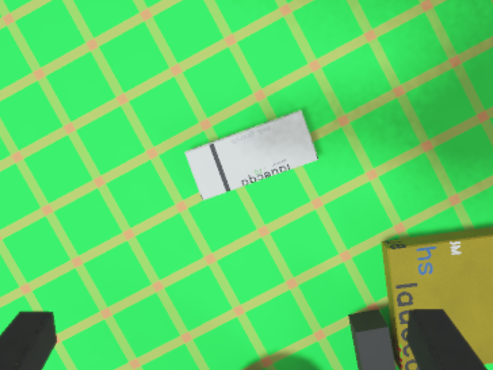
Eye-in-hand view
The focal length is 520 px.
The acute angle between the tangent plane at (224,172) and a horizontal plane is 0 degrees.
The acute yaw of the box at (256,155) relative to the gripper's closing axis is 19 degrees.
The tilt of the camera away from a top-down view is 10 degrees.
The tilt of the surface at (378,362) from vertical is 90 degrees.
